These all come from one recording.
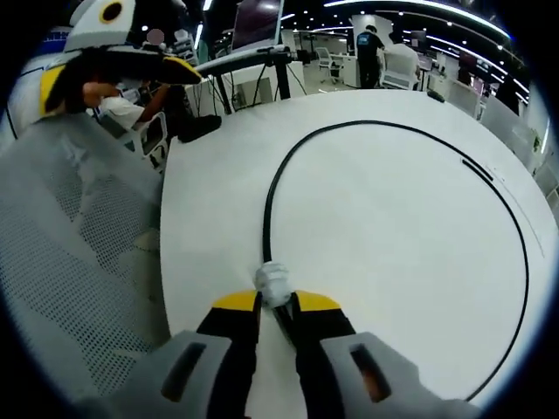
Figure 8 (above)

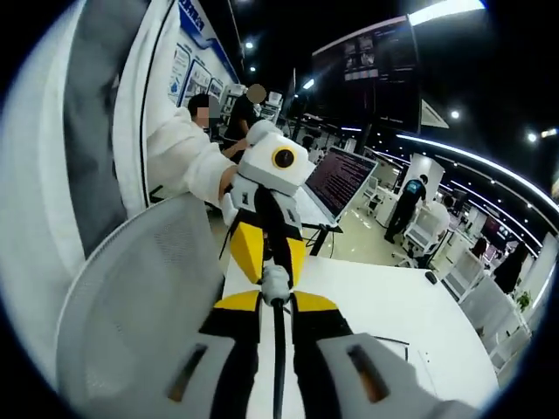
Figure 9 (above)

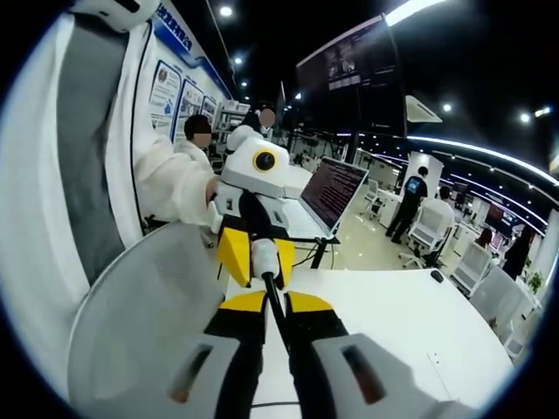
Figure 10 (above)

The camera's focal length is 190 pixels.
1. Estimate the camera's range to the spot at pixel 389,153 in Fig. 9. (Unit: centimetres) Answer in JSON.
{"result_cm": 480.4}
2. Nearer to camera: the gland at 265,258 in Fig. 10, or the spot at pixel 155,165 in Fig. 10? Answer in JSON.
{"result": "gland at 265,258 in Fig. 10"}
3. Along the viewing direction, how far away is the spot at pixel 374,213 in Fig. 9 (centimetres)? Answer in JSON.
{"result_cm": 404.4}
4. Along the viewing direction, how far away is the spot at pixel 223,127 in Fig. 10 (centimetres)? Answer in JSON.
{"result_cm": 395.3}
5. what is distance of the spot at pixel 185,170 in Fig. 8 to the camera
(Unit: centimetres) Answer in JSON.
{"result_cm": 25.4}
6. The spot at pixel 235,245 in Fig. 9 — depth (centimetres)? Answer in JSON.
{"result_cm": 14.5}
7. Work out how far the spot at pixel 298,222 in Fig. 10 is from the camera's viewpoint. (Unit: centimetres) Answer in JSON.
{"result_cm": 65.4}
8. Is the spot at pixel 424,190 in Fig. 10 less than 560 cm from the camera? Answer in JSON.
{"result": true}
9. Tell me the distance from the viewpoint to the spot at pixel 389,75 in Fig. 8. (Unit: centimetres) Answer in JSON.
{"result_cm": 162.1}
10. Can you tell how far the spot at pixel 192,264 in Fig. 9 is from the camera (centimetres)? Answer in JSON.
{"result_cm": 32.7}
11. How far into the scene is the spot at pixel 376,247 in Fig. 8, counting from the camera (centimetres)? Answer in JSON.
{"result_cm": 13.8}
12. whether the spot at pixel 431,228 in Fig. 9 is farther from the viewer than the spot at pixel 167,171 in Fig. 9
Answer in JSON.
{"result": true}
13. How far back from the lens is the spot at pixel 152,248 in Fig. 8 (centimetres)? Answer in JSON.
{"result_cm": 18.4}
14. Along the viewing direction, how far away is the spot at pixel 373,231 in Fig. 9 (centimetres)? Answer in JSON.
{"result_cm": 329.7}
